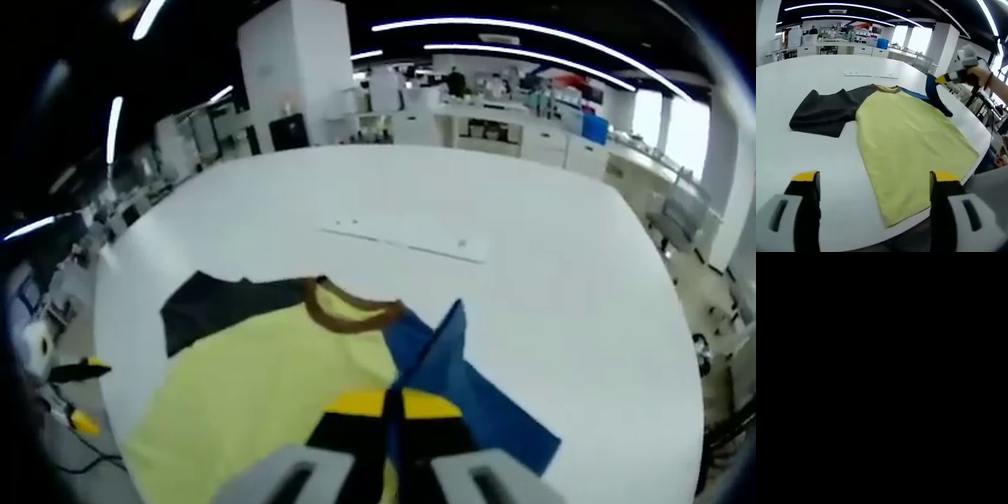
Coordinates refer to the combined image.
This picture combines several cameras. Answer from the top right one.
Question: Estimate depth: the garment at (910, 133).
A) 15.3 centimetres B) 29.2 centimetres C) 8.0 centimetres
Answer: B

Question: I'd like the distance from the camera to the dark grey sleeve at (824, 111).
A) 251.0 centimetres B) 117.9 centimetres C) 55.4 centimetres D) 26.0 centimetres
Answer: D

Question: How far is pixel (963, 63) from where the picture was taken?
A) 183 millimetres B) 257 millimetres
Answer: B

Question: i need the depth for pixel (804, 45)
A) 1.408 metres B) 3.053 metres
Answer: A

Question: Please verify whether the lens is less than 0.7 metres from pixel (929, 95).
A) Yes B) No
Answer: A

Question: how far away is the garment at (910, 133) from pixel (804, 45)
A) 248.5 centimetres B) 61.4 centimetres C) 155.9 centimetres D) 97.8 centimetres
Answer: A

